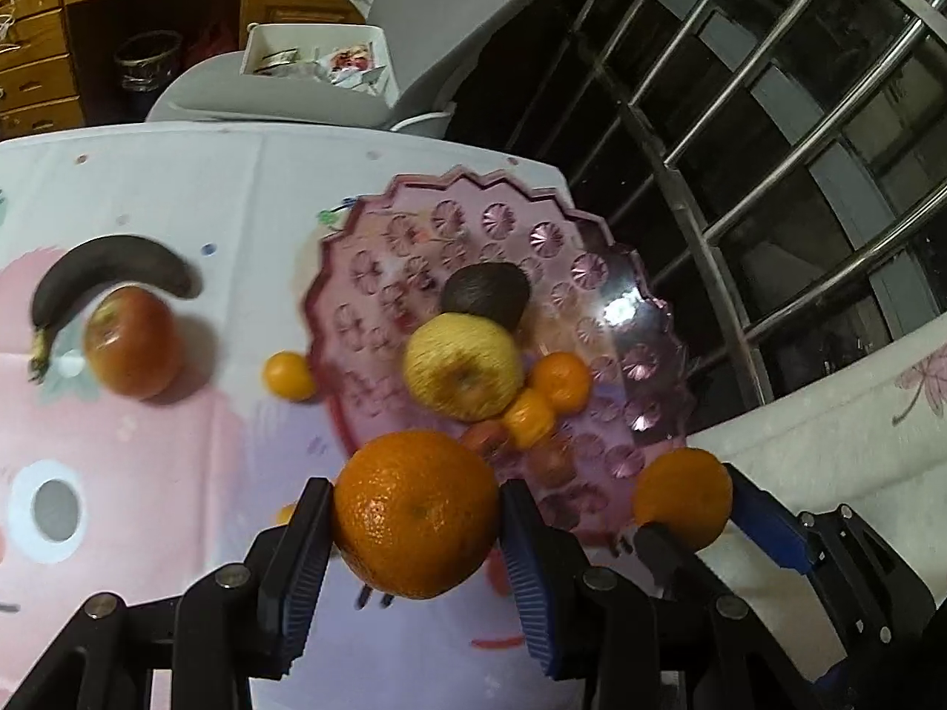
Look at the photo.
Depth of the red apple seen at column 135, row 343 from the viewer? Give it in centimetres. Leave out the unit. 22.6
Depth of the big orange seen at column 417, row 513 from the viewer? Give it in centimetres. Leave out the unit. 10.2
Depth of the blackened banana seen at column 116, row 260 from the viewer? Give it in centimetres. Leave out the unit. 26.9
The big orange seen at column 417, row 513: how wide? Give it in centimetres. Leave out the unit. 4.1
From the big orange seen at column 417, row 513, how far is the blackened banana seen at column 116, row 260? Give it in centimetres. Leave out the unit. 29.2
